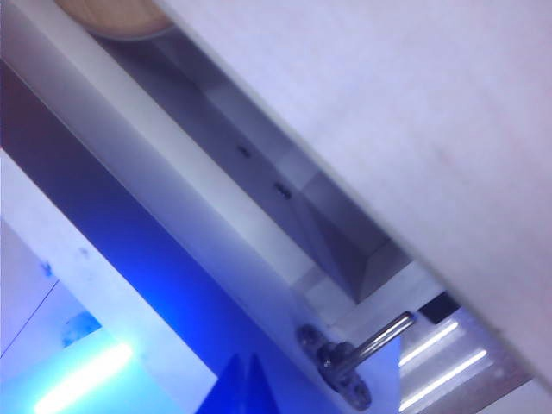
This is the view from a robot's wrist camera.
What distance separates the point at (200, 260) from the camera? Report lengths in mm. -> 158 millimetres
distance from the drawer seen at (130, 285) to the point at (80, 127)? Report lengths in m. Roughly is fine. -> 0.08 metres
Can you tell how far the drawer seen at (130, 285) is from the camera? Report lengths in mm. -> 125 millimetres
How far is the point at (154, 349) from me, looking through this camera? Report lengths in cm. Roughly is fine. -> 13 centimetres
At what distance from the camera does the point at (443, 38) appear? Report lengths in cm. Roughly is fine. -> 6 centimetres
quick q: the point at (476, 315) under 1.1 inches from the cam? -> No
